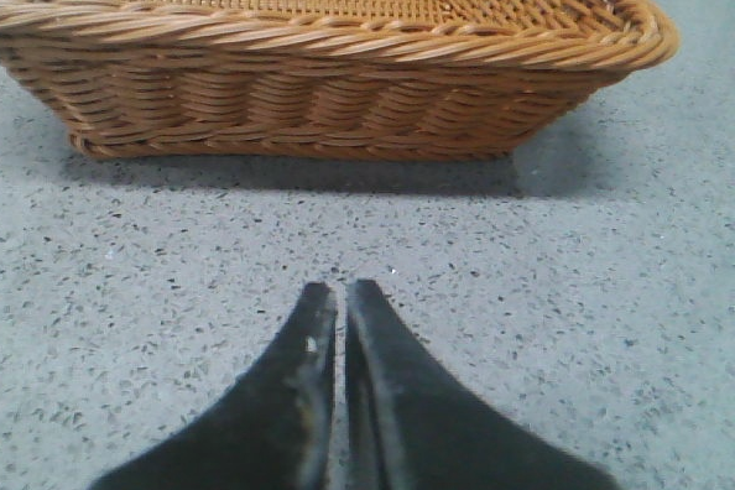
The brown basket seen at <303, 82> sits 19.0cm from the camera.
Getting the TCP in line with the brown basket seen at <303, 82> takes 1.0cm left and 3.4cm up.
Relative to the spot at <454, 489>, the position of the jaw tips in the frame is higher.
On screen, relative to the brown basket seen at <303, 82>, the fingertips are lower.
